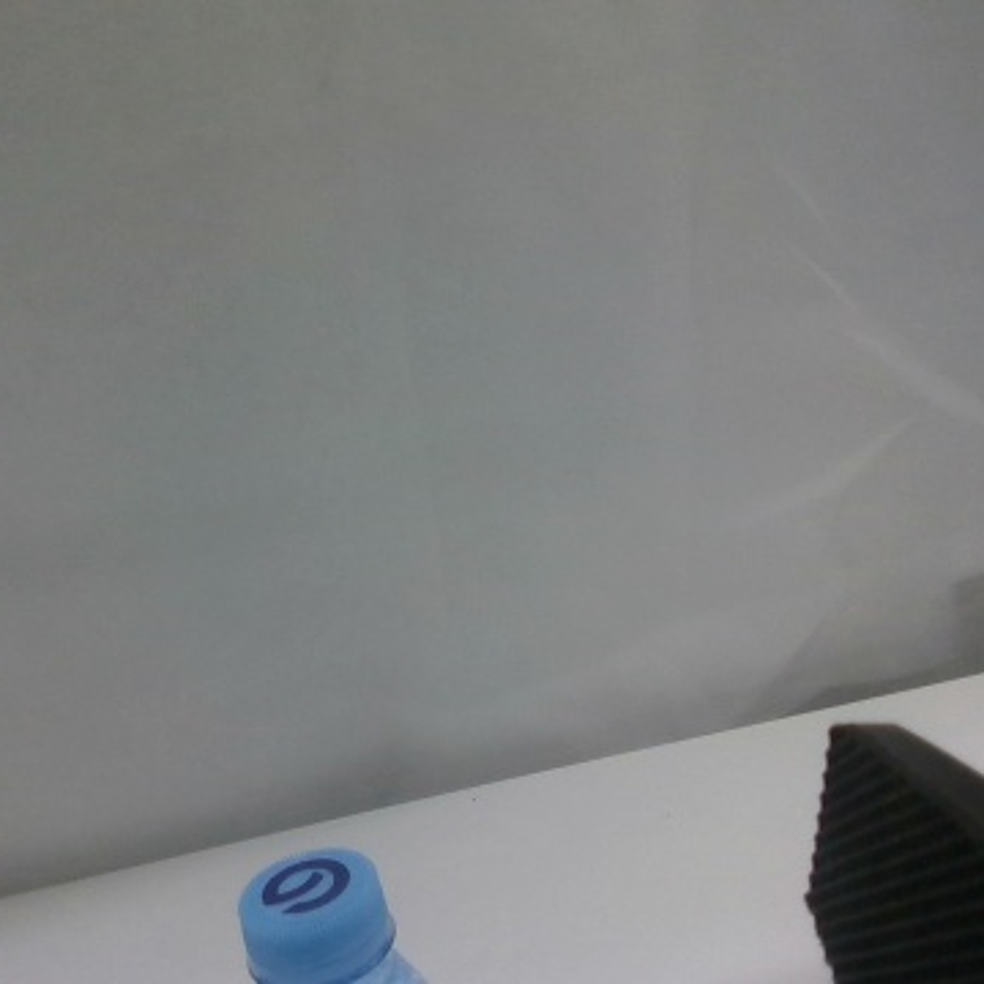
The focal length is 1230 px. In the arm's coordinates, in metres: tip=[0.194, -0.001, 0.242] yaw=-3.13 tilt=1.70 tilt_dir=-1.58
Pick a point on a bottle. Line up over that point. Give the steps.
Bottle: pixel (348, 925)
Going straight down, the gripper lands: below the image
Error right in the image ≈ -0.027 m
Error up in the image ≈ 0.126 m
Image right, in the arm's axes = (cos(yaw), sin(yaw)) = (cos(-3.13), sin(-3.13)) = (-1.000, -0.012)
Image up, in the arm's axes = (-sin(yaw), cos(yaw)) = (0.012, -1.000)
Move = error right * image right + error up * image up = -0.027 * (-1.000, -0.012) + 0.126 * (0.012, -1.000) = (0.029, -0.126) m
New position = tip + move = (0.194, -0.001) + (0.029, -0.126) = (0.223, -0.127) m
Length of the move = sqrt(0.029^2 + (-0.126)^2) = 0.129 m
Lined up before the move (within 0.02 m)? 0.129 >= 0.02, so no
